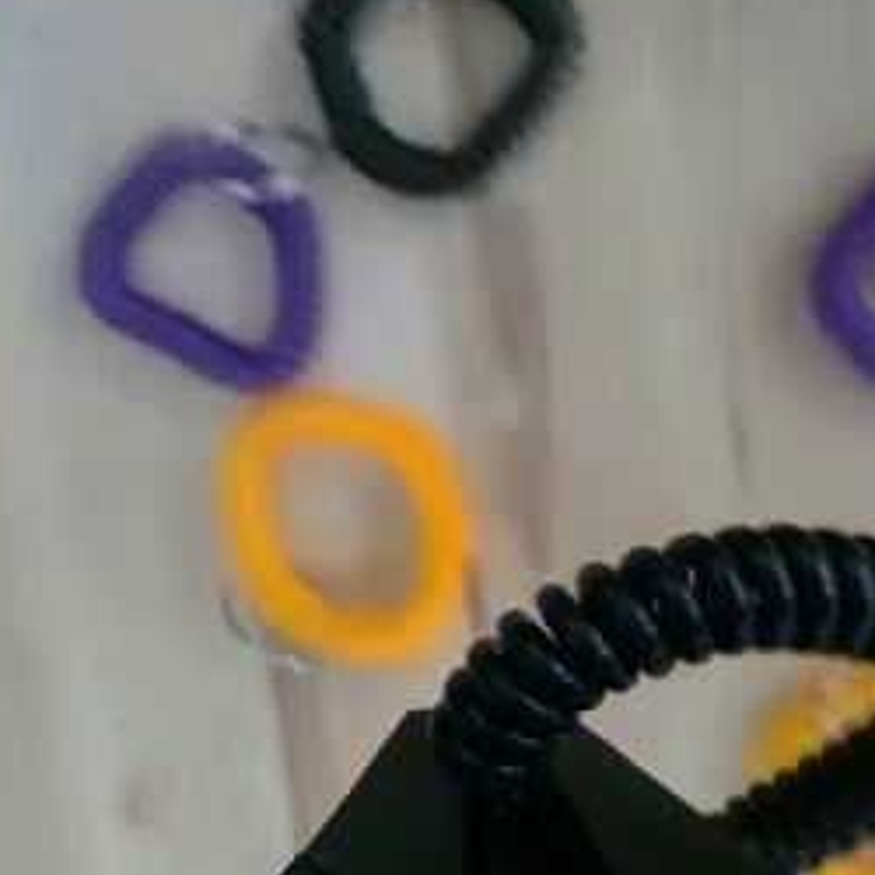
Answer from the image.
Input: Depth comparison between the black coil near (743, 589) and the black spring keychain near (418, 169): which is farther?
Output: black spring keychain
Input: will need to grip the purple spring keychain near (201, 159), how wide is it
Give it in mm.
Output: 49
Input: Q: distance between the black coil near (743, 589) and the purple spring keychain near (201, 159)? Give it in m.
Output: 0.163
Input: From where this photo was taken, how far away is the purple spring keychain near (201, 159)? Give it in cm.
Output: 22.1
